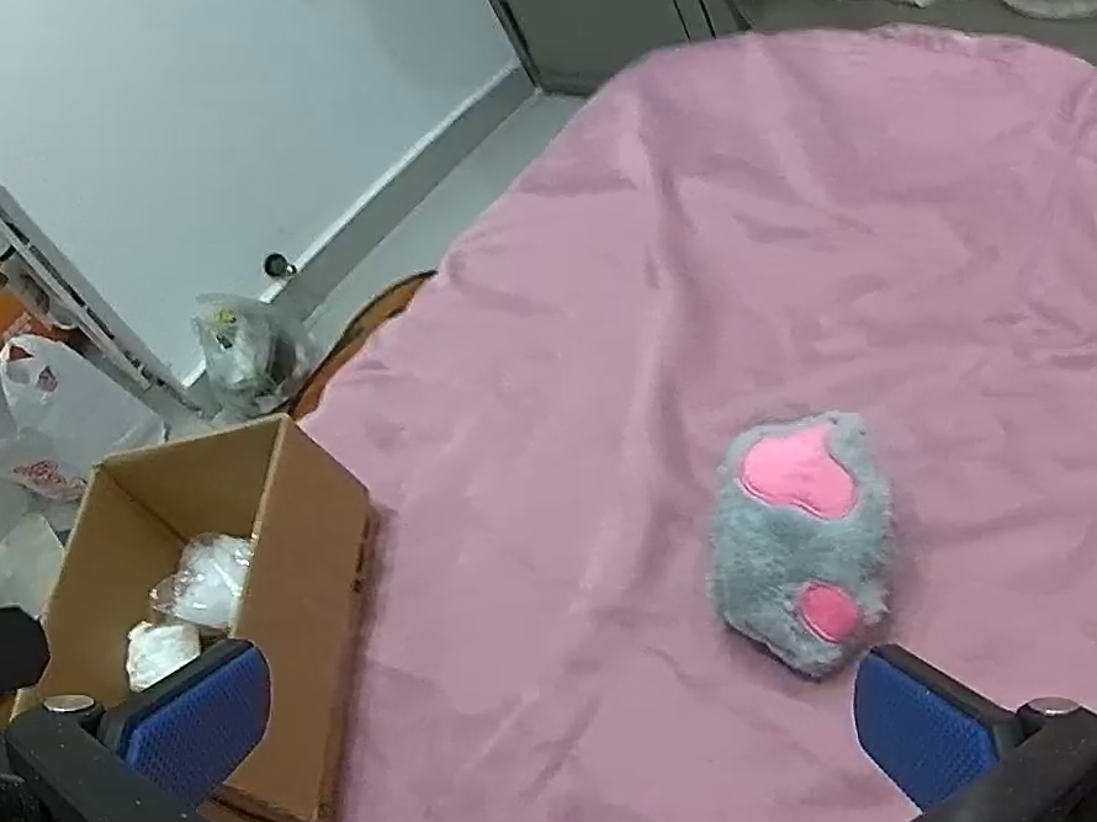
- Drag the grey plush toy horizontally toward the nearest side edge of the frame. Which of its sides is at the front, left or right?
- right
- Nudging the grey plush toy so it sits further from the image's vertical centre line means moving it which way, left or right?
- right
